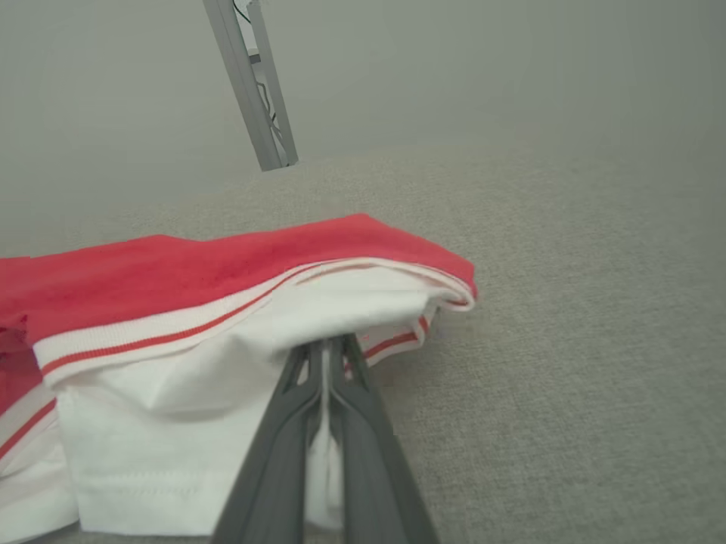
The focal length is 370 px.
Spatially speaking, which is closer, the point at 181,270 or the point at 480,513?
the point at 480,513

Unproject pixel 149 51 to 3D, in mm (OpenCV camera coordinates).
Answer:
(-304, -315, 519)

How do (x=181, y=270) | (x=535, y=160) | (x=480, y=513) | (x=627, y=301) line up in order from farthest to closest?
(x=535, y=160) > (x=627, y=301) > (x=181, y=270) > (x=480, y=513)

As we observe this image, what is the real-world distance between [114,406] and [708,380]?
0.708ft

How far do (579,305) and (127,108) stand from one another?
65.7 centimetres

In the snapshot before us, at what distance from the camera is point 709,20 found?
58.7 centimetres

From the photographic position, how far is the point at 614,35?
0.590 metres

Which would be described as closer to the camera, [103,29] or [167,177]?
[103,29]

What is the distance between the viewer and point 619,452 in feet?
0.435

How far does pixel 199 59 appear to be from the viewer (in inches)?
21.09

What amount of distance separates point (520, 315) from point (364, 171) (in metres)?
0.184

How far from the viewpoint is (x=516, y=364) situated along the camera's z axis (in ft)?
0.527

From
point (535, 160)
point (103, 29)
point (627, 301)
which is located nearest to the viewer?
point (627, 301)

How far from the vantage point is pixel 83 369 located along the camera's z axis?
0.111 m

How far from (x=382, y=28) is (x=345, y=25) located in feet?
0.171

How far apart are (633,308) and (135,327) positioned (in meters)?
0.208

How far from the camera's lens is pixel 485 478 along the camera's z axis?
0.421 feet

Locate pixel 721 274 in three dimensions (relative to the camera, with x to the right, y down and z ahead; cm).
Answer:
(16.6, 0.2, 18.9)

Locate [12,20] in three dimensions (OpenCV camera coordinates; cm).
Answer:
(-47.9, -35.0, 46.6)

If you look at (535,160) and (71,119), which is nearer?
(535,160)

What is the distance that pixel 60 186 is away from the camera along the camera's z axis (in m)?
0.615

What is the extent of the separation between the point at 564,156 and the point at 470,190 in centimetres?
8.1

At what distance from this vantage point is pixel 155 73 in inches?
21.14
